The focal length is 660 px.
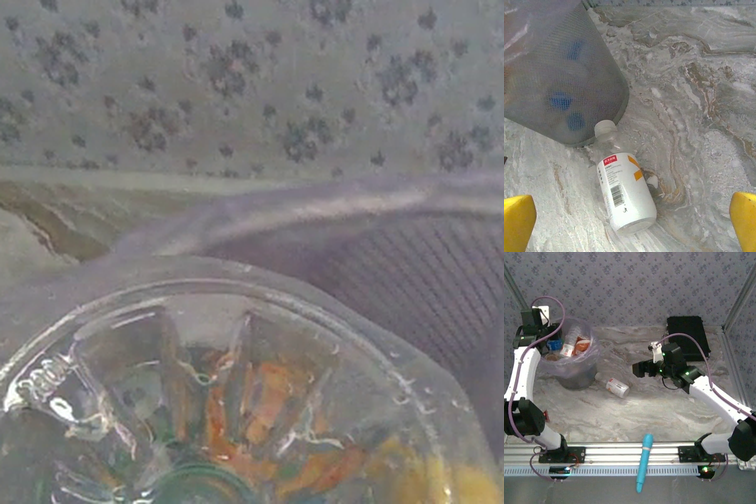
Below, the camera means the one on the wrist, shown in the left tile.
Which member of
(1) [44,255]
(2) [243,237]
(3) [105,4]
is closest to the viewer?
(2) [243,237]

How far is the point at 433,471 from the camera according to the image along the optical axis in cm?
8.2

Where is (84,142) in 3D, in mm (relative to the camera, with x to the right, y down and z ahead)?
(-133, -86, 507)

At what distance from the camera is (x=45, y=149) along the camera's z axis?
0.51 metres

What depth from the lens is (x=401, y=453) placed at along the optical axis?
0.282 feet

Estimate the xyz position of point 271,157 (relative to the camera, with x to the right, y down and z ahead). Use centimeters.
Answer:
(1.4, -7.3, 51.4)

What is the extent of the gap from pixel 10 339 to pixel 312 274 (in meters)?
0.10

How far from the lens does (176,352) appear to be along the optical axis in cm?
9.6

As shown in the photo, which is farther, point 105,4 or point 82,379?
point 105,4

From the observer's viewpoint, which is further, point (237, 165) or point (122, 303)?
point (237, 165)

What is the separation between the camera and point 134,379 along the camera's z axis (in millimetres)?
92

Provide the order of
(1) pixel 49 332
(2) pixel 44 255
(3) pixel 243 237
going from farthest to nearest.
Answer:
(2) pixel 44 255, (3) pixel 243 237, (1) pixel 49 332

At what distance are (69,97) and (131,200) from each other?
0.09m

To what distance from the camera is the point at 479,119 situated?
0.47 metres

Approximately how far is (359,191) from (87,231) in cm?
35.6

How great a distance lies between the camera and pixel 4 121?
1.601 feet

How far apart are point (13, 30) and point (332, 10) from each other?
0.20m

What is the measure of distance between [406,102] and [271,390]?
40.1 centimetres

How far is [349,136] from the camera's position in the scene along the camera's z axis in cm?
49.2

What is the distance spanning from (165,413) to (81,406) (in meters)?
0.01

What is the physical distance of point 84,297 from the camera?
91 millimetres

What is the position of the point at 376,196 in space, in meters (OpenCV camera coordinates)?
(0.028, -0.013, 0.156)

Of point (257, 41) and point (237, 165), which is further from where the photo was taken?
point (237, 165)
